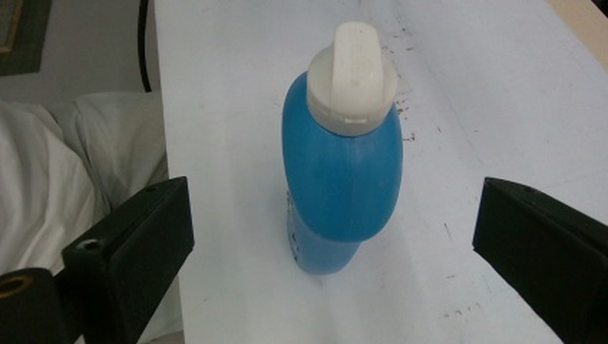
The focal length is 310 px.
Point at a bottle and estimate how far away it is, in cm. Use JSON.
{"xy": [343, 145], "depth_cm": 11.8}
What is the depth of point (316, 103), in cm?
11.1
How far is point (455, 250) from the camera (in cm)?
27.6
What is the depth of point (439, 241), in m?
0.28
